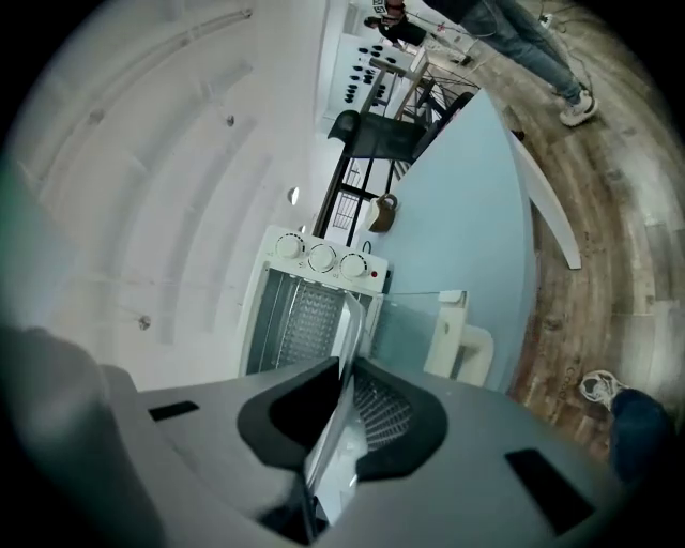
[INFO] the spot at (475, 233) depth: 0.17 metres
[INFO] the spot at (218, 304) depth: 3.66 metres
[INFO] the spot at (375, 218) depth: 0.42 metres
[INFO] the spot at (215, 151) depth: 2.20 metres
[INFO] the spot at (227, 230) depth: 3.42 metres
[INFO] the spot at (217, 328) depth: 3.71 metres
